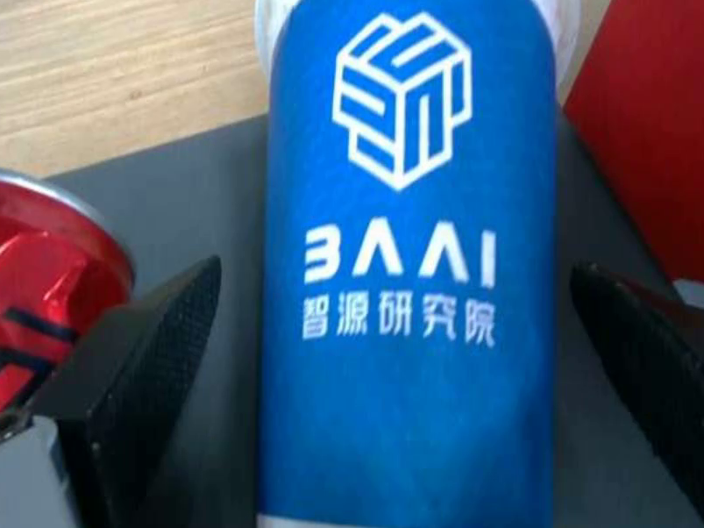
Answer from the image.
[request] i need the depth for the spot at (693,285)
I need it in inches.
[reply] roughly 5.2 in
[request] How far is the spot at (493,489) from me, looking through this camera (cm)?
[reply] roughly 6.8 cm
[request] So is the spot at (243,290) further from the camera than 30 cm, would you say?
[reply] no
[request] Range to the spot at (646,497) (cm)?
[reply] roughly 12.0 cm
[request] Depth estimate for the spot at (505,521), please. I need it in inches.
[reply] roughly 2.7 in
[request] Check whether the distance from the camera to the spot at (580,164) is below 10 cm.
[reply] no
